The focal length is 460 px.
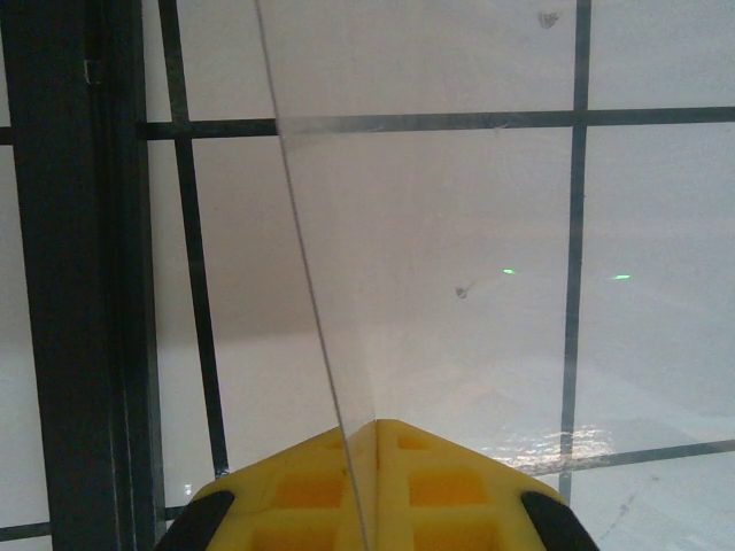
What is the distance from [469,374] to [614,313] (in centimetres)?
4.6

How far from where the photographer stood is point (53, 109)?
3.76 inches

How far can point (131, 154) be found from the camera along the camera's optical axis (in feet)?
0.33

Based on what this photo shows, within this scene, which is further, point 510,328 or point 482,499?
point 510,328

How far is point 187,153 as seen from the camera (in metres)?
0.11

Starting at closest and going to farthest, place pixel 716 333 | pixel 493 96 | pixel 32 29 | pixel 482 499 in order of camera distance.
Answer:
pixel 482 499, pixel 32 29, pixel 493 96, pixel 716 333

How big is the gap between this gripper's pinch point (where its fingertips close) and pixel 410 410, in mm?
34

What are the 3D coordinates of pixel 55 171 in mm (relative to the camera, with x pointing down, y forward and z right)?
(-23, 98, -68)

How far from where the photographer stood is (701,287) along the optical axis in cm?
13.0

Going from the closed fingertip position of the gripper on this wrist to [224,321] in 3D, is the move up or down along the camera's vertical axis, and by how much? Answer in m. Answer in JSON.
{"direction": "up", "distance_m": 0.023}

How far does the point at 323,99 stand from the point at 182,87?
0.107 feet

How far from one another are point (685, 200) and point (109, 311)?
151 millimetres

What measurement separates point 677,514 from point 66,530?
178 mm

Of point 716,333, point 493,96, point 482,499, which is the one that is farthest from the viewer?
point 716,333

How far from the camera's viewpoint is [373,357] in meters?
0.12

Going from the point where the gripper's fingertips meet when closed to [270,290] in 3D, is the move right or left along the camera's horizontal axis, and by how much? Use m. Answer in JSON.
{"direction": "left", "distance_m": 0.025}

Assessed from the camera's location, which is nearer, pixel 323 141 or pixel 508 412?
pixel 323 141

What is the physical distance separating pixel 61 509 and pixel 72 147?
0.09m

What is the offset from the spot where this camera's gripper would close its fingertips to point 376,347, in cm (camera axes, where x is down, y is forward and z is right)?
(-1.6, 2.7, 0.1)

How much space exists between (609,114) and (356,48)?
0.07 metres

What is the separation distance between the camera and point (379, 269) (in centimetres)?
11.7

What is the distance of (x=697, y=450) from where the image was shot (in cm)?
14.1

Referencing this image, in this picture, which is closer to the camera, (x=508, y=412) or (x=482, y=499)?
(x=482, y=499)

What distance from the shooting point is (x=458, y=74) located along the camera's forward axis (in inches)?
4.35

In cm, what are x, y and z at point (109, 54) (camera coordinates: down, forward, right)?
(-4.8, 9.7, -5.5)

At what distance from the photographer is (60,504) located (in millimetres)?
111

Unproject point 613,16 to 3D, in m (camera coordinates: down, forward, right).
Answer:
(-0.066, 0.113, 0.062)
